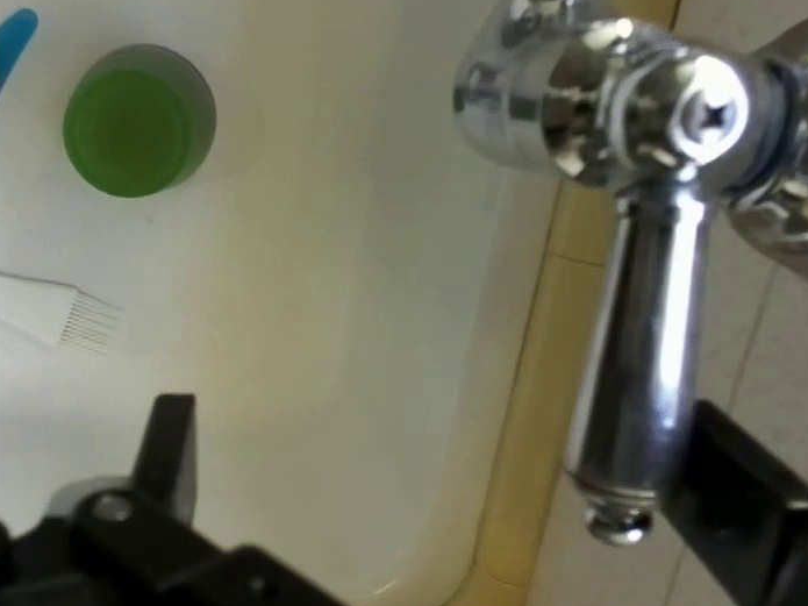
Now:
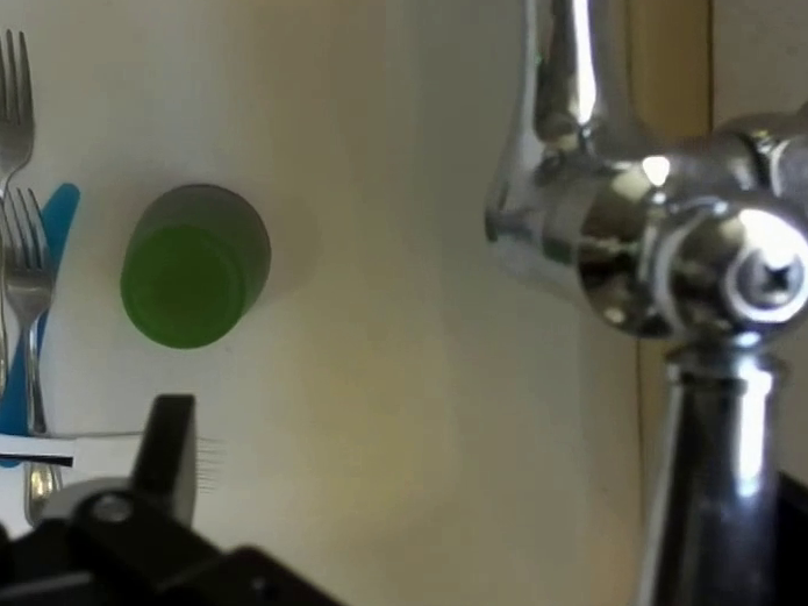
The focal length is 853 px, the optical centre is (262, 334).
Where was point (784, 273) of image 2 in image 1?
[720, 112]
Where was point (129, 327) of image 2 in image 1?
[63, 163]
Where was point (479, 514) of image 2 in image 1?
[348, 432]
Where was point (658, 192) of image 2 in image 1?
[622, 43]
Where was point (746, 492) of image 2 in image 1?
moved
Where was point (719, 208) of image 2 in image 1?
[679, 53]
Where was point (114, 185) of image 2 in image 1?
[74, 25]
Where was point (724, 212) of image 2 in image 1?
[683, 56]
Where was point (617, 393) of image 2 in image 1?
[507, 328]
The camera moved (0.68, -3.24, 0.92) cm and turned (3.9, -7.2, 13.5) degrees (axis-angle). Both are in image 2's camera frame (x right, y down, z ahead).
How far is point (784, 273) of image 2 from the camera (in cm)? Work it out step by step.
In image 1: (720, 112)
Lens distortion: small
Without the rotation = (720, 112) rotated by (-3.9, 7.2, -13.5) degrees = (793, 40)
Shift in y = 40 - 273 = -233 px
Pixels from centre = 40 - 334 = -294 px
Depth = (focal length · move down - pixels from centre · move ahead) / shift = (853 · (-3.24) - (-294) · 0.92) / (-233) = (-2763.72 - (-270.48)) / (-233) = -2493.24 / (-233) = 10.7 cm
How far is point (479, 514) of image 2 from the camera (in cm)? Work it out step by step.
In image 1: (348, 432)
Lens distortion: small
Without the rotation = (348, 432) rotated by (-3.9, 7.2, -13.5) degrees = (487, 457)
Shift in y = 457 - 514 = -57 px
Pixels from centre = 457 - 334 = 123 px
Depth = (focal length · move down - pixels from centre · move ahead) / shift = (853 · (-3.24) - 123 · 0.92) / (-57) = (-2763.72 - 113.16) / (-57) = -2876.88 / (-57) = 50.5 cm
